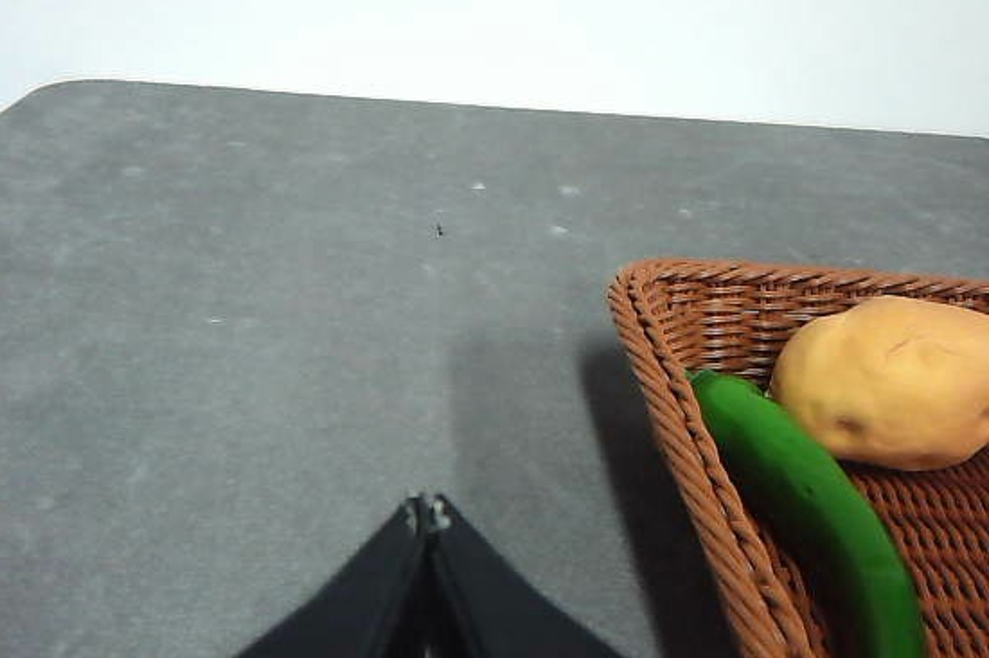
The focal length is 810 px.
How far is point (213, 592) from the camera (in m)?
0.269
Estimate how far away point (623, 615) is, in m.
0.273
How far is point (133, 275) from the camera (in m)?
0.443
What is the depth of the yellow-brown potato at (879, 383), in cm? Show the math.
Physical size: about 6.4 cm
Edges: (879, 297), (879, 464)
Apparent size = 464 - 297 = 167 px
Distance from the camera = focal length * physical size / apparent size = 810 * 6.4 / 167 = 31.0 cm
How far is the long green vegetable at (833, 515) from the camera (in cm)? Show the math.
Physical size: about 3.1 cm
Edges: (783, 546), (863, 498)
Apparent size = sqrt((863 - 783)^2 + (546 - 498)^2) = 93 px
Distance from the camera = focal length * physical size / apparent size = 810 * 3.1 / 93 = 27.0 cm
